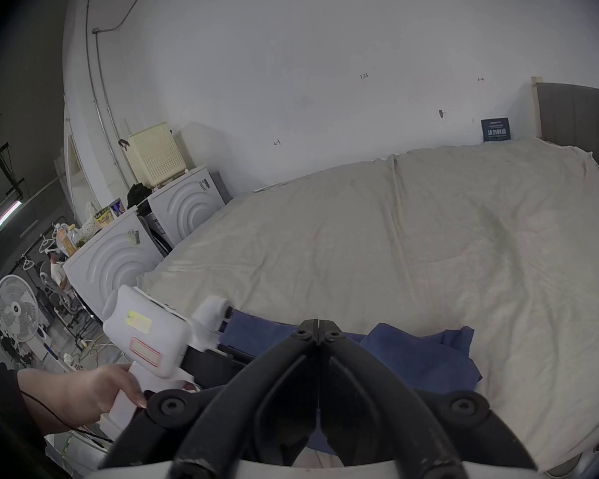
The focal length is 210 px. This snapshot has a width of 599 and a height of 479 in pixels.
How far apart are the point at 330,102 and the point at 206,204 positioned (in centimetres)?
108.6

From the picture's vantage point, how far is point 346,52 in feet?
2.526

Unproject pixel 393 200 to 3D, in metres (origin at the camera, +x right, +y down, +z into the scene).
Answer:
(0.271, -0.111, 0.562)

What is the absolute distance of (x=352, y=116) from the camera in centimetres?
97.7

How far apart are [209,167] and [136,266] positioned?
1.027 m

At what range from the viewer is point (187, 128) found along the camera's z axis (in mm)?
1469

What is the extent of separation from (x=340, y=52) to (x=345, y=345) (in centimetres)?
124.0

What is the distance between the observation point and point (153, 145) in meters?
1.265

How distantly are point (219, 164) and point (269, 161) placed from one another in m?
0.491

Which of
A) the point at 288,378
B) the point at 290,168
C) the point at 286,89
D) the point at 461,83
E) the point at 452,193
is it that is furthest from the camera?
the point at 290,168

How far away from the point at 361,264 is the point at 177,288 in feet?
2.044

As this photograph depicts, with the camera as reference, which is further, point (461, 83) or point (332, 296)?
point (461, 83)

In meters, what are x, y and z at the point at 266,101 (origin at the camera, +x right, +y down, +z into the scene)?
(-0.219, -0.847, 1.105)

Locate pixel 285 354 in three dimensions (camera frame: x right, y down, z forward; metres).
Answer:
(-0.006, 0.047, 0.078)

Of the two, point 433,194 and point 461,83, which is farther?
point 461,83

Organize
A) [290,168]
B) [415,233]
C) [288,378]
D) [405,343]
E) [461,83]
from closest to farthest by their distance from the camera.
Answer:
[288,378] → [405,343] → [415,233] → [461,83] → [290,168]

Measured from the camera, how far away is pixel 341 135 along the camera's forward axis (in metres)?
1.069

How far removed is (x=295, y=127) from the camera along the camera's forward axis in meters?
1.145

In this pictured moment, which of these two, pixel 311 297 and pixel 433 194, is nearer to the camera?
pixel 311 297

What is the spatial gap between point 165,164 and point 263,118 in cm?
86.1

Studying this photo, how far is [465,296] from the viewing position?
25.0 cm

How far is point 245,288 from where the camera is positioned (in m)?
0.505

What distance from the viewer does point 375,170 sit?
833 millimetres
